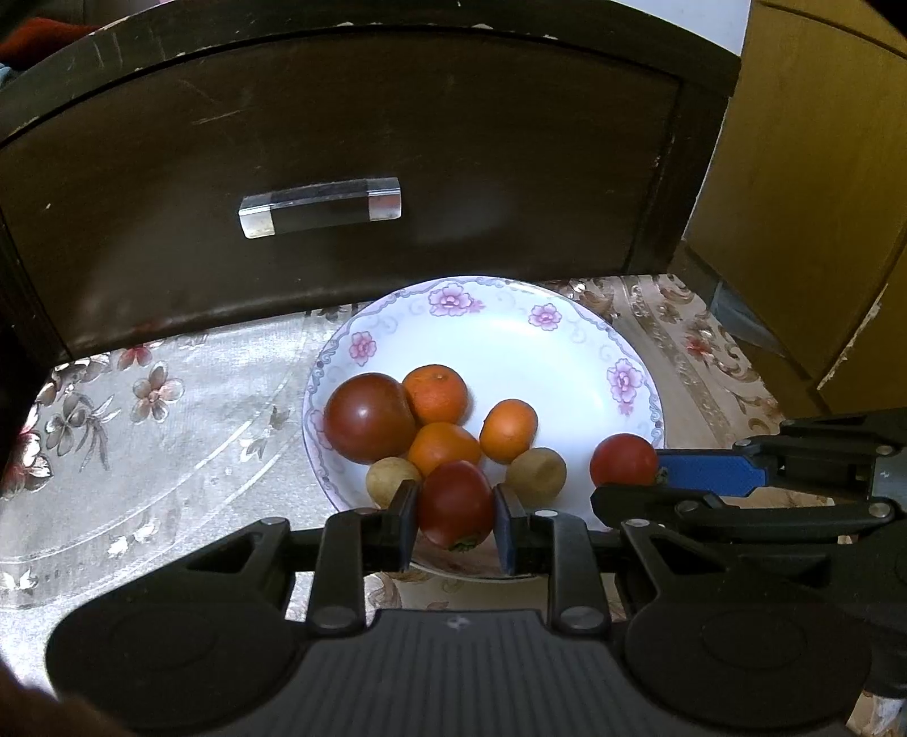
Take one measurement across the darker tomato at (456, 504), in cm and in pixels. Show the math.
Real size ≈ 3.1 cm
Edges: (456, 461), (456, 550)
Apparent size = 550 - 461 = 89 px
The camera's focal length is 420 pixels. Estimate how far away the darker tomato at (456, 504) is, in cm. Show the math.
Depth = focal length * real size / apparent size = 420 * 3.1 / 89 = 14.6 cm
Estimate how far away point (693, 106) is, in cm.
20.0
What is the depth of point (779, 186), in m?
0.515
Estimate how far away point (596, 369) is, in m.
0.235
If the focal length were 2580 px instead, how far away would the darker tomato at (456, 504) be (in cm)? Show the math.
Depth = focal length * real size / apparent size = 2580 * 3.1 / 89 = 89.9 cm
